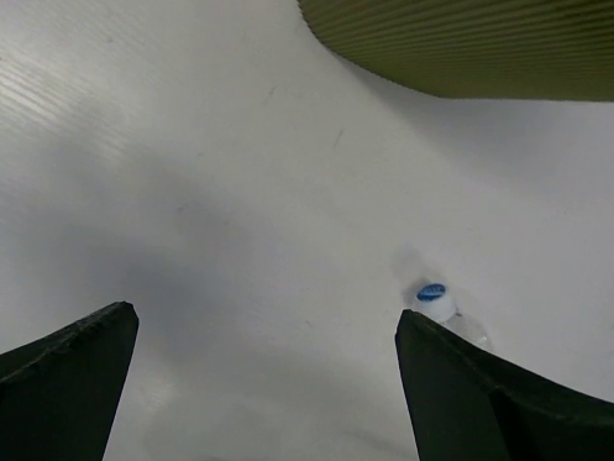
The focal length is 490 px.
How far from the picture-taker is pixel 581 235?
51.8 centimetres

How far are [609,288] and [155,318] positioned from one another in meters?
0.497

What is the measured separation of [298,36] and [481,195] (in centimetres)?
21.9

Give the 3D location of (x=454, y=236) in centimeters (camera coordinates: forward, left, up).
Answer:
(44.6, -13.3, -0.6)

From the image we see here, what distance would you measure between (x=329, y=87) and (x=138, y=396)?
0.270 m

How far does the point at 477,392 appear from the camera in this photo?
8.7 cm

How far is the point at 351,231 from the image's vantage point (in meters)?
0.400

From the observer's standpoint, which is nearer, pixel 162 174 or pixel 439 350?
pixel 439 350

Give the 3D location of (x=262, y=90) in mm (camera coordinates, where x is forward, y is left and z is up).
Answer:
(348, 32, 98)

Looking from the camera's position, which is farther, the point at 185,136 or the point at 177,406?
the point at 177,406

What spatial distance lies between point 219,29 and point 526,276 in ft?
1.223

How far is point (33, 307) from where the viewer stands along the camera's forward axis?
308 millimetres

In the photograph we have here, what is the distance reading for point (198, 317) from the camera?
14.08 inches

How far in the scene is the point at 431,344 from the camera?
0.115 metres

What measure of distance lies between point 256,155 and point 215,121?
3.8 centimetres

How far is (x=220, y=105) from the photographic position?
1.109 ft

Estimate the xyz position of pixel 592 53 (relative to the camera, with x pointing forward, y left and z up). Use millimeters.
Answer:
(217, -122, 76)

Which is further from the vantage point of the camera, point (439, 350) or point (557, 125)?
point (557, 125)

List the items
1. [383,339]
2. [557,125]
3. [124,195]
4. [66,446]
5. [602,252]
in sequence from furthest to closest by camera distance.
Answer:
[602,252] > [557,125] > [383,339] > [124,195] > [66,446]

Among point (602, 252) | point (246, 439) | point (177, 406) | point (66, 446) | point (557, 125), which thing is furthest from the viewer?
point (602, 252)

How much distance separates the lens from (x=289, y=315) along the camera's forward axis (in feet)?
1.280

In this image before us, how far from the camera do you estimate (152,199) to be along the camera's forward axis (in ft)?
1.080

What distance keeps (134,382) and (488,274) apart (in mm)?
335
